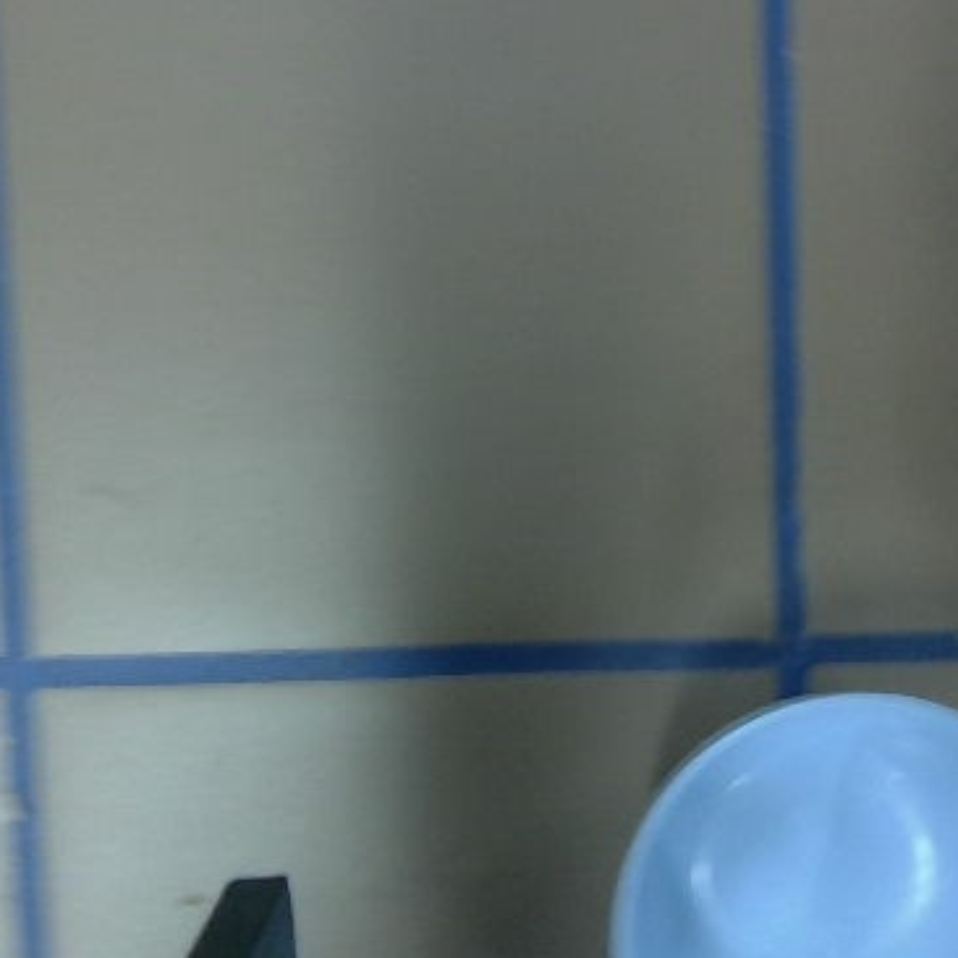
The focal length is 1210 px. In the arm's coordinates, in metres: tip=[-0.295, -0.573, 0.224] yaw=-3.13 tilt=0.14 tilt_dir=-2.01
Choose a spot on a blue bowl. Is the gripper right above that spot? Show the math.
Blue bowl: at (825, 904)
Where the gripper would land: (564, 650)
Offset right in the image ≈ 0.081 m
Offset up in the image ≈ -0.081 m
Image right, in the arm's axes = (cos(yaw), sin(yaw)) = (cos(-3.13), sin(-3.13)) = (-1.000, -0.012)
Image up, in the arm's axes = (-sin(yaw), cos(yaw)) = (0.012, -1.000)
Move = offset right · image right + offset up · image up = 0.081 · (-1.000, -0.012) + (-0.081) · (0.012, -1.000) = (-0.082, 0.080) m
Target = tip + move = (-0.295, -0.573) + (-0.082, 0.080) = (-0.377, -0.493) m
Distance to move = √((-0.082)² + 0.080²) = 0.115 m
Lined up (within 0.02 m)? 0.115 ≥ 0.02, so no
